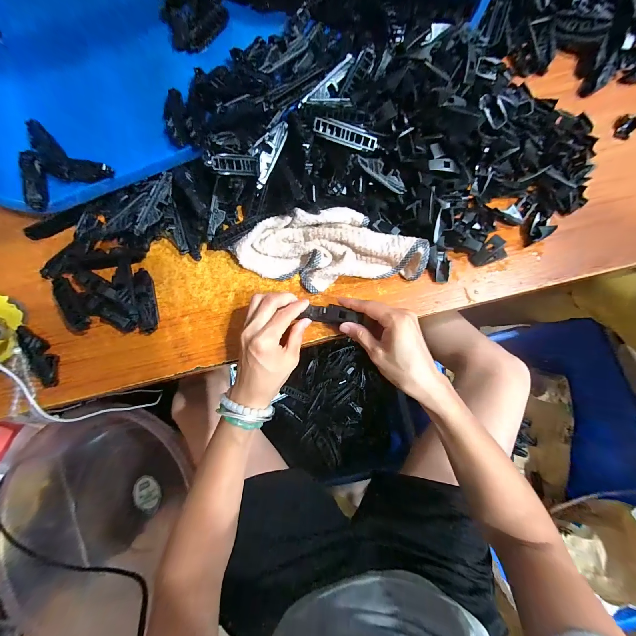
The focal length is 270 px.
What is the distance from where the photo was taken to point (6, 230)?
0.36 m

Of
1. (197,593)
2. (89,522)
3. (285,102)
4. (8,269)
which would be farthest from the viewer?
(89,522)

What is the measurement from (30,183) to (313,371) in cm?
53.8

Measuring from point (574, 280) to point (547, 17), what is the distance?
391 millimetres

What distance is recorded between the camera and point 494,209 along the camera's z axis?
35.1 cm

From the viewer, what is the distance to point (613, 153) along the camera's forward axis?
0.38 meters

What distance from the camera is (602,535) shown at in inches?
26.96

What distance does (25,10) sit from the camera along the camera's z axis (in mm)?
339

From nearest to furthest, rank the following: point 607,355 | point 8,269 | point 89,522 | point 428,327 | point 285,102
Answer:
point 285,102, point 8,269, point 428,327, point 89,522, point 607,355

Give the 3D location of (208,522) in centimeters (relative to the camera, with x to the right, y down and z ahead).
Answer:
(-10.9, 20.3, 27.0)

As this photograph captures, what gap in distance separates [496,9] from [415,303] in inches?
18.21

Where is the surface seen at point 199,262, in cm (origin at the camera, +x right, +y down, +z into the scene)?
(-15.2, -7.1, 34.8)

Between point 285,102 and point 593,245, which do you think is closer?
point 285,102

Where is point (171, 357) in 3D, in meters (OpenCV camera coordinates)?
(-0.174, 0.047, 0.323)

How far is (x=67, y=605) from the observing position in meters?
0.54

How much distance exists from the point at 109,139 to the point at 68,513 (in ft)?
2.36

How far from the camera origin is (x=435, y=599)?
321mm

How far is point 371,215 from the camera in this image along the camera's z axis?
336 mm

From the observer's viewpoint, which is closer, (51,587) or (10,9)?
(10,9)

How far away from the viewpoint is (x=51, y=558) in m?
0.52

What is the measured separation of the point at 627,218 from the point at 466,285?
9.75 inches

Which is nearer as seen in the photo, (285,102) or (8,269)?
(285,102)

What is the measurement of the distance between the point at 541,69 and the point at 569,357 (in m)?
0.62
